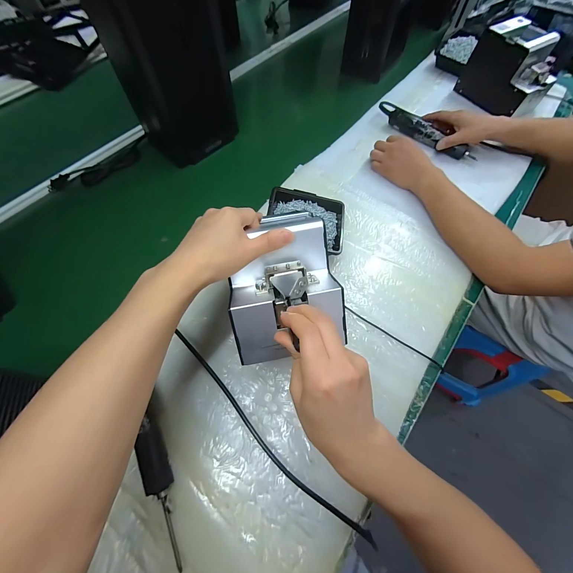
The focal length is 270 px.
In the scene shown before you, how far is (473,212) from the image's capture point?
1.577ft

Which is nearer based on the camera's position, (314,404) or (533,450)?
(314,404)

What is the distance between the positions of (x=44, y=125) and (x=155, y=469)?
1.061 metres

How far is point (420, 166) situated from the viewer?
0.537 meters

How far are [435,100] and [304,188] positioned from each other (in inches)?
20.28

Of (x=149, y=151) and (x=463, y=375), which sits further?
(x=463, y=375)

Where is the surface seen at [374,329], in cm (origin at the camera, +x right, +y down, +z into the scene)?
(14.6, 7.1, 45.3)

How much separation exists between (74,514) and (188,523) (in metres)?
0.224

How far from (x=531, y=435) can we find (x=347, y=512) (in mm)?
1264

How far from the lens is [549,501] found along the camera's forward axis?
1.088 metres

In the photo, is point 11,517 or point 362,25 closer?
point 11,517

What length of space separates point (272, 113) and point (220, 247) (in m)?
1.494

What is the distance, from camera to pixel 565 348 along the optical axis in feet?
1.897

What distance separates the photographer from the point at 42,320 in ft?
1.691

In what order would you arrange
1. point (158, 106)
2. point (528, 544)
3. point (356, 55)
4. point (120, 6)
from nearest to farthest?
point (120, 6), point (158, 106), point (356, 55), point (528, 544)

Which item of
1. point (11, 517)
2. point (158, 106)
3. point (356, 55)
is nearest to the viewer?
point (11, 517)

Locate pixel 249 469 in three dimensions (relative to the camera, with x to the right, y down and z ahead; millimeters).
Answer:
(-49, 242, 360)

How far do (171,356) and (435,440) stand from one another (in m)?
1.092

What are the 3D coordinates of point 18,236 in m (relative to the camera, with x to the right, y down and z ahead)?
(-0.555, -0.104, 0.562)

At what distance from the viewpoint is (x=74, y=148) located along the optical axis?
912mm

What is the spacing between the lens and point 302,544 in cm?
32.6

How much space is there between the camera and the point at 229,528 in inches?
13.15

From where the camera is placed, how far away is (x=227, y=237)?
28.4cm
